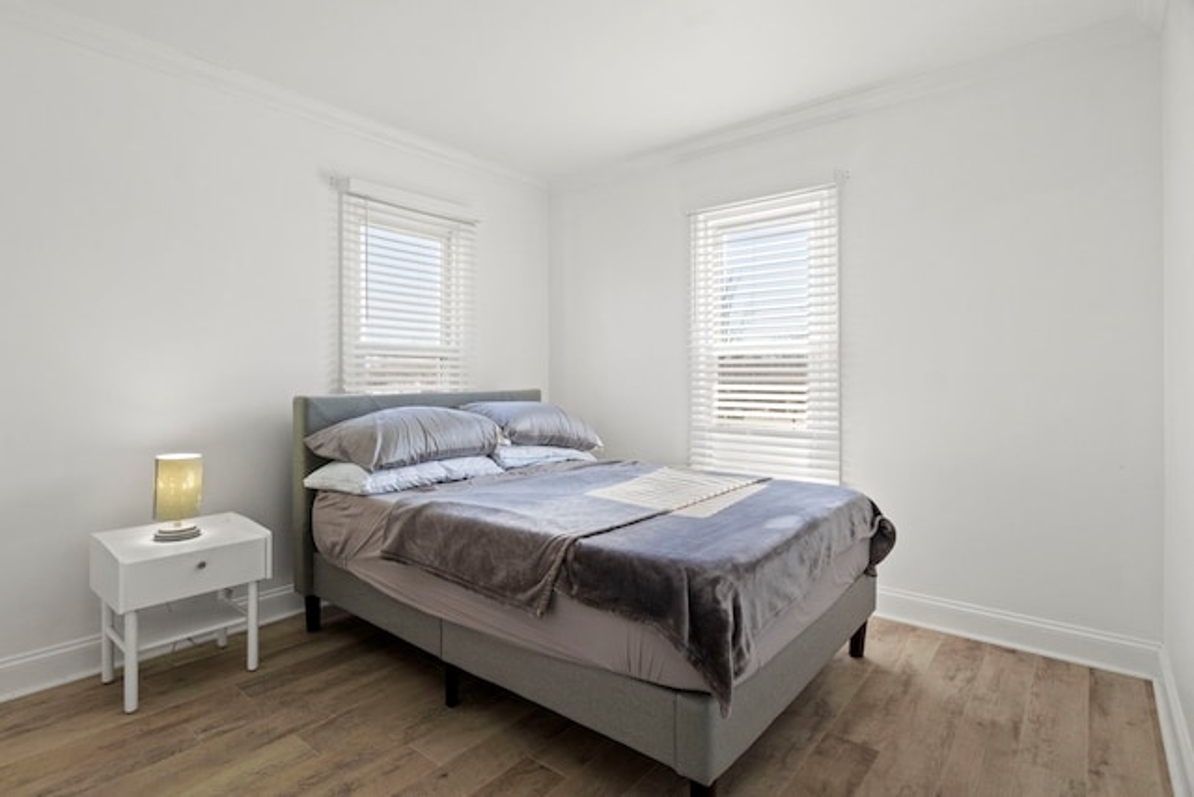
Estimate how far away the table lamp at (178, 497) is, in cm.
247.4
